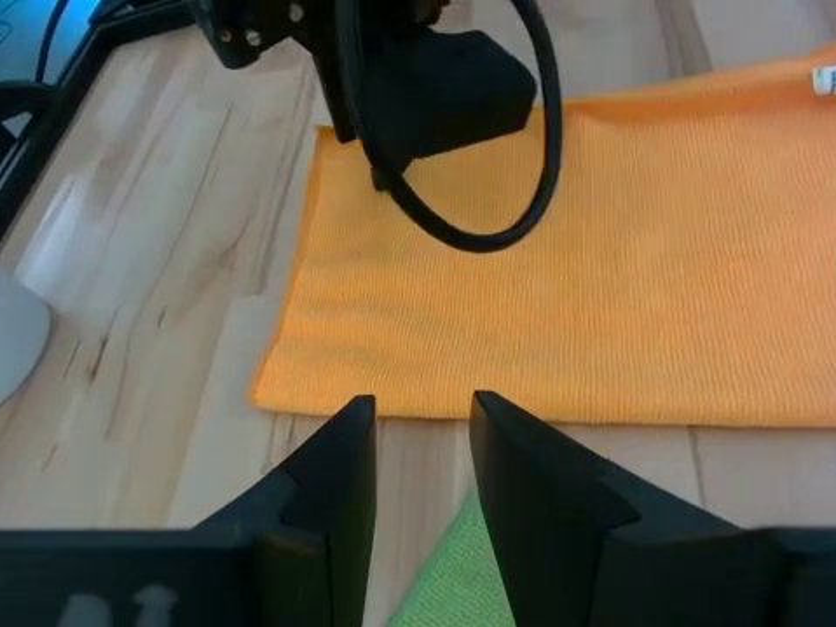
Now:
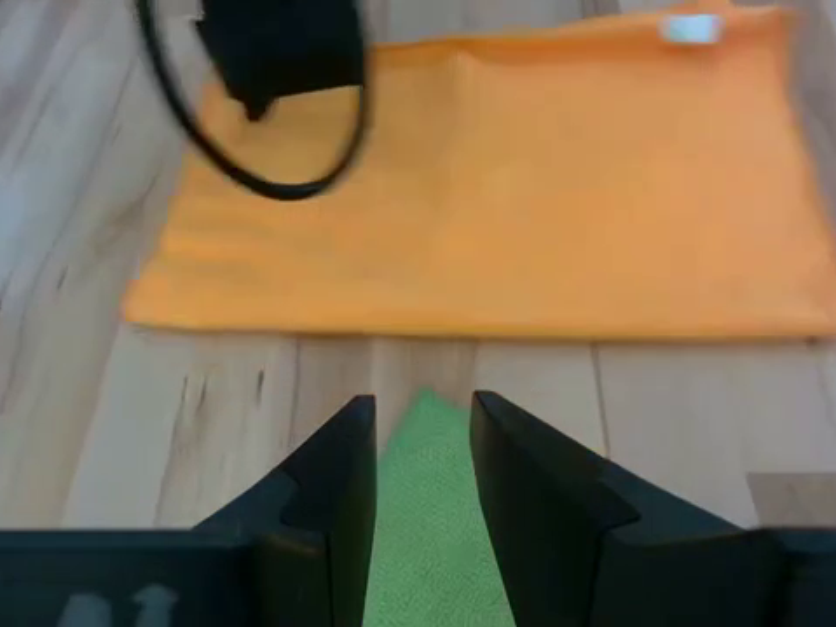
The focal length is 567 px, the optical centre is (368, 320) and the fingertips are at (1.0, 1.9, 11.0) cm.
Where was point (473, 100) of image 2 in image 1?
[596, 166]
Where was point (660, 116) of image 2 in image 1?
[806, 172]
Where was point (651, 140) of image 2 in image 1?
[793, 199]
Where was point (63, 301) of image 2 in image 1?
[163, 338]
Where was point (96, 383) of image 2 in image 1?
[193, 419]
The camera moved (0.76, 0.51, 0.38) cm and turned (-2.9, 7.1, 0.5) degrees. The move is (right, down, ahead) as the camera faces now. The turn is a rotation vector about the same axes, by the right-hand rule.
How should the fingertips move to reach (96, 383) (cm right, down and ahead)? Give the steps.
Same point in image 1: (193, 419)
Lens distortion: small
With the camera's turn undone = (193, 419) rotated by (2.9, -7.1, -0.5) degrees = (115, 396)
Parallax in x = 115 - 96 = 19 px
Pixels from centre = 115 - 368 = -253 px
Depth = (focal length · move right - pixels from centre · move ahead) / parallax = (567 · 0.76 - (-253) · 0.38) / 19 = (430.92 - (-96.14)) / 19 = 527.06 / 19 = 27.7 cm
Right of the camera = (x - centre x) · depth / focal length = (96 - 368) · 27.7 / 567 = -13.3 cm
Down from the camera = (y - centre y) · depth / focal length = (383 - 320) · 27.7 / 567 = 3.1 cm
From the fingertips = (right, down, depth) - fingertips = (-13.3, 3.1, 27.7) - (1.0, 1.9, 11.0) = (-14.3, 1.2, 16.7) cm
If I closed now, would that point be between the fingertips? no
